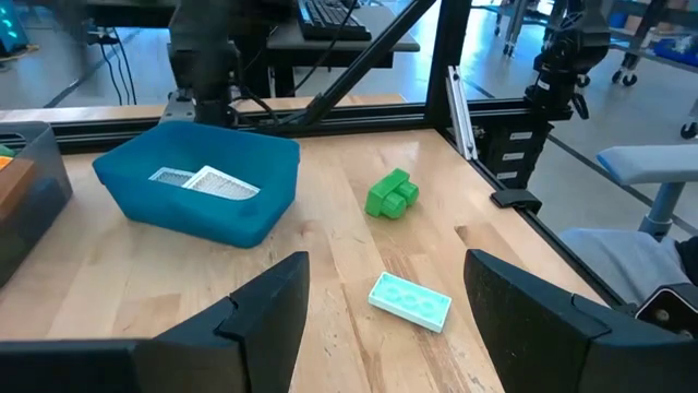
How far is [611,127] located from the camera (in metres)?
2.737

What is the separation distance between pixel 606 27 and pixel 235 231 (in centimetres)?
65.0

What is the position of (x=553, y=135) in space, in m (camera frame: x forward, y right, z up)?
(2.548, 1.466, 0.466)

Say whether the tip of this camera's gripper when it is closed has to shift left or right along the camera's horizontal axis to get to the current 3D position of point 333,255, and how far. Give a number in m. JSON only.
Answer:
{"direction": "left", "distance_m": 0.029}

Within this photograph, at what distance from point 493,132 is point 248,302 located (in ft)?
2.119

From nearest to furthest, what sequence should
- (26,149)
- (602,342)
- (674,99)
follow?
(602,342)
(26,149)
(674,99)

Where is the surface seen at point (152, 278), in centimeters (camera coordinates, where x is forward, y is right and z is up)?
(31.9, -18.2, -7.2)

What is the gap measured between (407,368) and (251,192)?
0.235m

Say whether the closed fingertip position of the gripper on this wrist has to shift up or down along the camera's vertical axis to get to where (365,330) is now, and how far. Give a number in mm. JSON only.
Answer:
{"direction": "down", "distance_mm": 86}

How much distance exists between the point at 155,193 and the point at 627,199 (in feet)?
7.657

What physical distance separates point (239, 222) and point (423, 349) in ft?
0.639

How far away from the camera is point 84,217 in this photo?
382 millimetres

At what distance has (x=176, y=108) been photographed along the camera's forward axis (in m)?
0.569

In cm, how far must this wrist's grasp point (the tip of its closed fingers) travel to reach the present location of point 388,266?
24.0

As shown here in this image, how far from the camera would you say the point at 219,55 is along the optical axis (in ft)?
1.539

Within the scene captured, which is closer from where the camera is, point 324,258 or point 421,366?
point 421,366

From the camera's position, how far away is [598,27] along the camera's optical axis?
0.562 meters

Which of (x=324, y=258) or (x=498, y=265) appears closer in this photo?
(x=498, y=265)

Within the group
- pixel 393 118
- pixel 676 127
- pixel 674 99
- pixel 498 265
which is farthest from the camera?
pixel 674 99

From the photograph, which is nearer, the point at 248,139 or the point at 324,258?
the point at 324,258

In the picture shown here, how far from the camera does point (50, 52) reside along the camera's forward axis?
3663mm

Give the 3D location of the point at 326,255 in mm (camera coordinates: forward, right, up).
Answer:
(353, -25, -56)

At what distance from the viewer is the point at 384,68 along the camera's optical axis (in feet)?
2.853

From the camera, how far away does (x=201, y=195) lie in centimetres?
32.0

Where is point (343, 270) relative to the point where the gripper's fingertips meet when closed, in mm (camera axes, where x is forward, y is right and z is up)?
(228, -18, -48)

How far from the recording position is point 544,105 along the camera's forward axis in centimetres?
65.5

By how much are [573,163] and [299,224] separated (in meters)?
2.380
